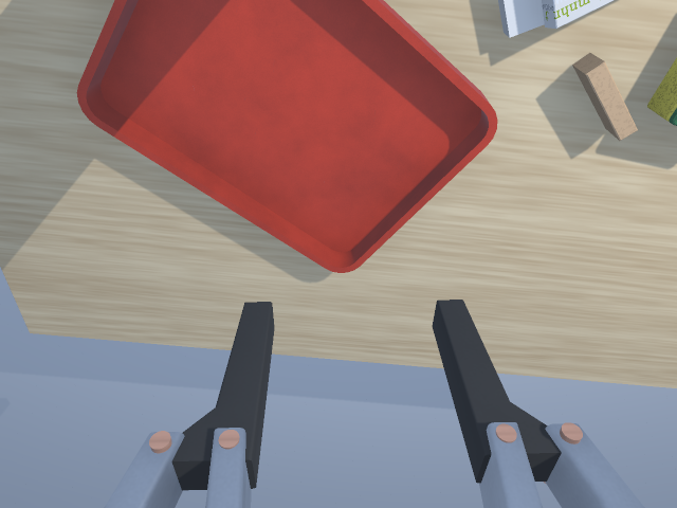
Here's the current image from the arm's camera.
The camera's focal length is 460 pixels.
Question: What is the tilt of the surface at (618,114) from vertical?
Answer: Roughly 90 deg.

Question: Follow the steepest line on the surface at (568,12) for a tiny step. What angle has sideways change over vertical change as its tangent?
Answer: Roughly 73 deg.

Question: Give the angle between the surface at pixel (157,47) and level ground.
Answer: Roughly 0 deg.

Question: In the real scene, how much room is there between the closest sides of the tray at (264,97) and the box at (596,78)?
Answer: Roughly 6.3 centimetres.

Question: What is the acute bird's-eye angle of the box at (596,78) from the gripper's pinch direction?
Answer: Roughly 49 deg.

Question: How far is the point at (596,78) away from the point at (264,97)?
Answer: Roughly 23.9 centimetres.

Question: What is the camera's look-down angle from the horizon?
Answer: Roughly 53 deg.

